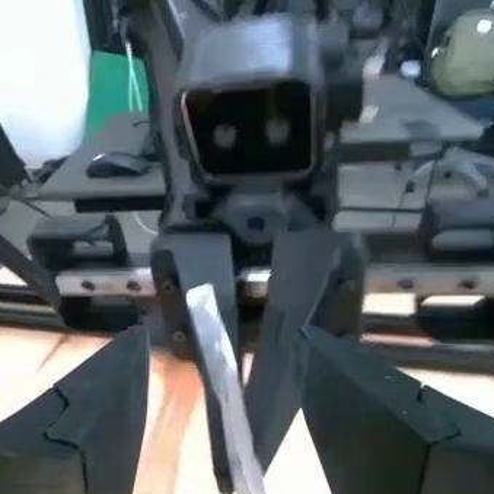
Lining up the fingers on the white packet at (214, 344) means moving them 2 millimetres left and 15 millimetres down.
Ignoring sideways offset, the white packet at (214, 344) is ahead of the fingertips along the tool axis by 24 millimetres.
